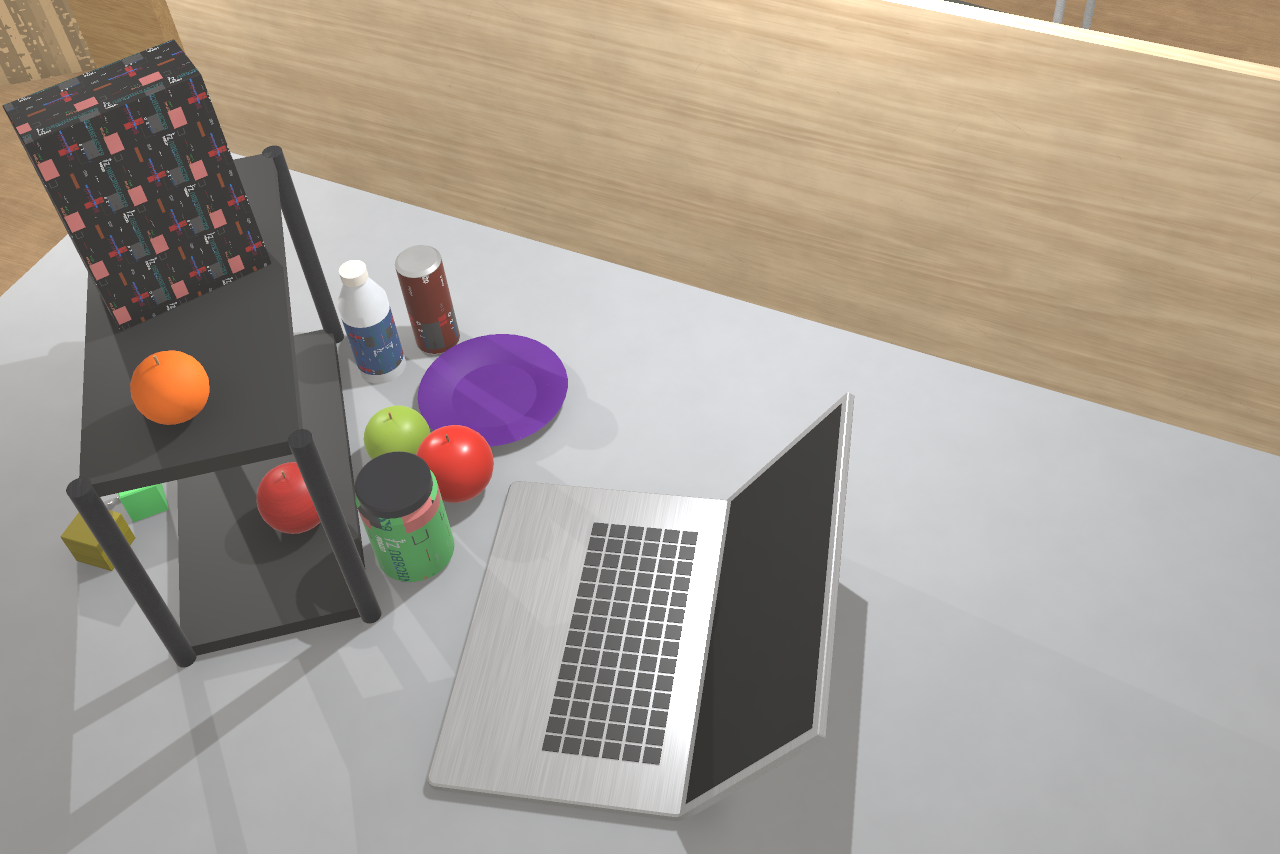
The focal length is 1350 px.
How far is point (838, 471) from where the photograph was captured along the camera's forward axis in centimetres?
121.6

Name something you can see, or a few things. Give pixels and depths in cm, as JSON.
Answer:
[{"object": "bottle", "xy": [369, 325], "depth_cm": 151.6}, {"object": "jar", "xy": [404, 516], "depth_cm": 132.1}]

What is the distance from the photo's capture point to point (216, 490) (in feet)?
4.847

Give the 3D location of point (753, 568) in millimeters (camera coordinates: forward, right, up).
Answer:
(1292, 109, -135)

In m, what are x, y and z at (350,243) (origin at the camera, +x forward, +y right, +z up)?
(1.753, -0.376, 0.238)

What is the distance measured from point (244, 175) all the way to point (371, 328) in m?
0.219

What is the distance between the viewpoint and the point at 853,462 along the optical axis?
1467 mm

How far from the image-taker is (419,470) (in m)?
1.338

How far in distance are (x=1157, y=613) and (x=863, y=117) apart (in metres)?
0.599

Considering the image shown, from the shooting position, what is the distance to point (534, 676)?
130.8 cm

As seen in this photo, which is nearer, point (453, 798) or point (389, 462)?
point (453, 798)

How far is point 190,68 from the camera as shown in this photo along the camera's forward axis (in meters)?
1.151

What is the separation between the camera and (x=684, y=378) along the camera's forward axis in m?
1.562

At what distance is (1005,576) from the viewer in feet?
4.464

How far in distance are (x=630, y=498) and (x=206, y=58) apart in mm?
964

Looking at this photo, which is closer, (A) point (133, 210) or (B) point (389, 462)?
(A) point (133, 210)

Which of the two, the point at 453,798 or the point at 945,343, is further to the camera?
the point at 945,343
